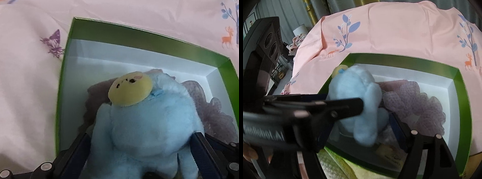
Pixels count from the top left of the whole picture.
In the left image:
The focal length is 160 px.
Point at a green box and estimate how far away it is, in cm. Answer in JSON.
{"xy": [147, 39], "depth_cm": 20.0}
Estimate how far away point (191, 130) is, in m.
0.105
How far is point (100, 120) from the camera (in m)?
0.109
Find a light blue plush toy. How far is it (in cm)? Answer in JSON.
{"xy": [145, 130], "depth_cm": 9.6}
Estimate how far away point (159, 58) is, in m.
0.239
